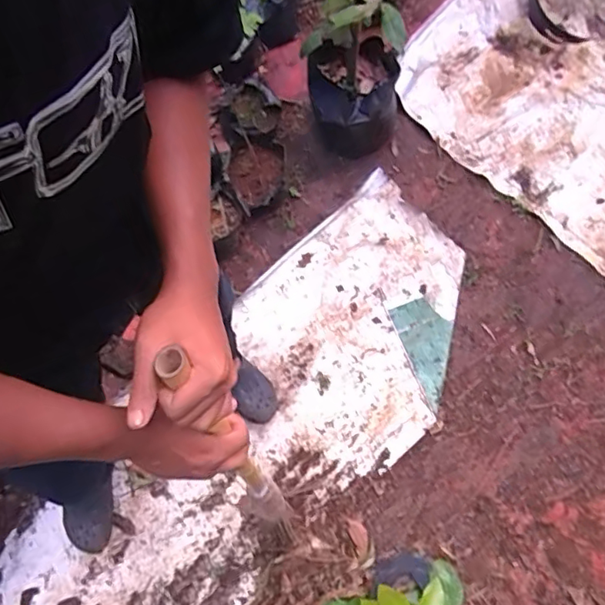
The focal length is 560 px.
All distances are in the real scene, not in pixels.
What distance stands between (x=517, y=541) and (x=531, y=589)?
0.344ft

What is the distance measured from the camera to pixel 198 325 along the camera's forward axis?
1.499ft

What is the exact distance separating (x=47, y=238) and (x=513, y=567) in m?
1.20

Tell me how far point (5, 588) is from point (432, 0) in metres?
1.91

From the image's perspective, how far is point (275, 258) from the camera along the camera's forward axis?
1481 millimetres

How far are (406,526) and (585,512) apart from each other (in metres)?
0.42

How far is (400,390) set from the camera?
1395 mm

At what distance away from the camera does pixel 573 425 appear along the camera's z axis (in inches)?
54.06

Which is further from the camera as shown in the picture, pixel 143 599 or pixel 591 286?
pixel 591 286

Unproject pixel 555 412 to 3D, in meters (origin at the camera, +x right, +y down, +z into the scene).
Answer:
(0.625, 0.271, 1.386)

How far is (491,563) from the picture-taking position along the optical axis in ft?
4.22

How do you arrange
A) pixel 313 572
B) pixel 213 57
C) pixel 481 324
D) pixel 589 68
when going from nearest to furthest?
pixel 213 57, pixel 313 572, pixel 481 324, pixel 589 68

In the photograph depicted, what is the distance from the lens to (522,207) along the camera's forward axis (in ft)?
5.01

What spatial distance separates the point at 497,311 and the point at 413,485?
494mm

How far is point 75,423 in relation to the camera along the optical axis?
1.580 feet

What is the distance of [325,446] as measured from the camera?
4.508 feet

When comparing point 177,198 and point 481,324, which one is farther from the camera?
point 481,324

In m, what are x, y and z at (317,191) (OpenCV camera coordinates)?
(0.041, -0.305, 1.538)

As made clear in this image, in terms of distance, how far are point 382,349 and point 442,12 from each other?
39.40 inches

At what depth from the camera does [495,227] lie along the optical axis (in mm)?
1521

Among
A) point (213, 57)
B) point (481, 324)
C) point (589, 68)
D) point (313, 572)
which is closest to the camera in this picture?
point (213, 57)

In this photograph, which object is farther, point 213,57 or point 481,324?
point 481,324

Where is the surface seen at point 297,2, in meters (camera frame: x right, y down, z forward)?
(-0.014, -0.849, 1.587)
